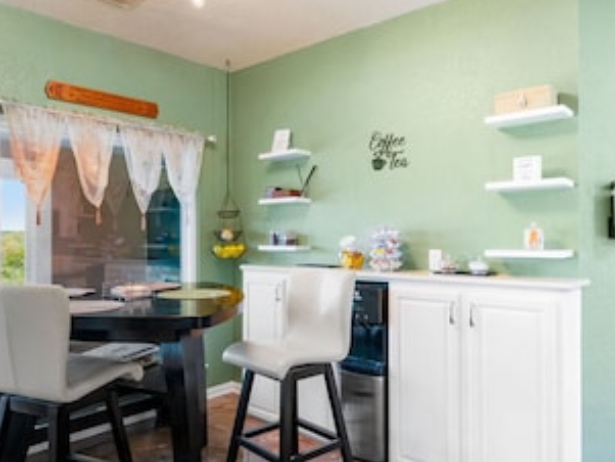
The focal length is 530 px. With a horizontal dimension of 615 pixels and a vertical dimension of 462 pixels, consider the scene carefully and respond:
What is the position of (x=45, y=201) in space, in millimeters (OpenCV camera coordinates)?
(-1643, -187, 3264)

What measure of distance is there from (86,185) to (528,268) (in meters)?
2.71

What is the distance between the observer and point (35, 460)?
2.97m

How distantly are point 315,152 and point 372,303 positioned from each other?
1364 millimetres

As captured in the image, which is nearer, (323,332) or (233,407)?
(323,332)

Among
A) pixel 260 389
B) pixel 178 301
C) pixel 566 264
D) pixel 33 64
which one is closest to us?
pixel 178 301

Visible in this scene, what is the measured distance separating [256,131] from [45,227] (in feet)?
5.68

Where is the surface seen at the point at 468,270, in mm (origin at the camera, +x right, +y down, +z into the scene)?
(894, 221, 2944)

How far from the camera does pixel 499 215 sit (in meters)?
2.91

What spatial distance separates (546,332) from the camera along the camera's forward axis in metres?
2.35

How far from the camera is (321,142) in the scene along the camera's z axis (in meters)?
3.77

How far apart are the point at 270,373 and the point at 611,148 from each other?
199 cm

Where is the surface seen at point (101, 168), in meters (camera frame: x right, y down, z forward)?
(-1.36, -0.41, 3.43)

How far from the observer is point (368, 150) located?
3.51 meters

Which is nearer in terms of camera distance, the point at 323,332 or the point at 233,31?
the point at 323,332

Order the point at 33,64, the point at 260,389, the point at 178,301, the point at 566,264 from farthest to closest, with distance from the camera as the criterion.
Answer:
the point at 260,389 > the point at 33,64 > the point at 566,264 > the point at 178,301

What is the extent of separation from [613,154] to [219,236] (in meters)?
2.79

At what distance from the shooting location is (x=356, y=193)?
358 centimetres

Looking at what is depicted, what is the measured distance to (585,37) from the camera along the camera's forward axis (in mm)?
2628

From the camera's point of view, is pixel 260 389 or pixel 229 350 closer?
pixel 229 350

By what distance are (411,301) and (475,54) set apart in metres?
1.45

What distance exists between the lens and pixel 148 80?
3800 millimetres

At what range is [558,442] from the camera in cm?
235
